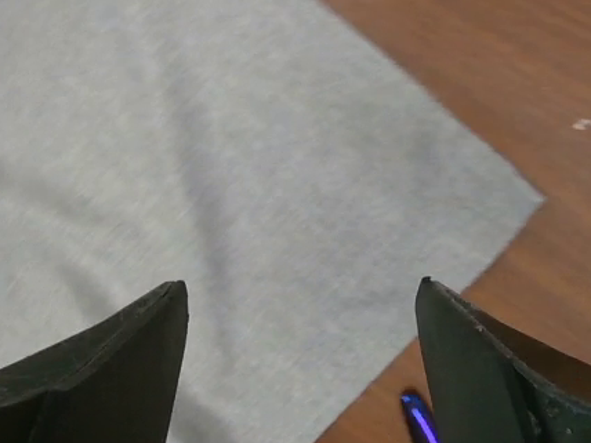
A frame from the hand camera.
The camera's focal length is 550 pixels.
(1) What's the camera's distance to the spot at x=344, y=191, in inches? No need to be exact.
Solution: About 11 inches from the camera.
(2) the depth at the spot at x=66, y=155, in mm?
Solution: 331 millimeters.
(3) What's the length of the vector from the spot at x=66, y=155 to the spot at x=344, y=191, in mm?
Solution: They're about 173 millimeters apart.
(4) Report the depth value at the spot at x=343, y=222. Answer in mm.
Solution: 286 millimeters.
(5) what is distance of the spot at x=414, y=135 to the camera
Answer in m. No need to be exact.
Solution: The spot at x=414, y=135 sits about 0.27 meters away.
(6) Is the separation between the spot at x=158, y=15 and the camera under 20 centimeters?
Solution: no
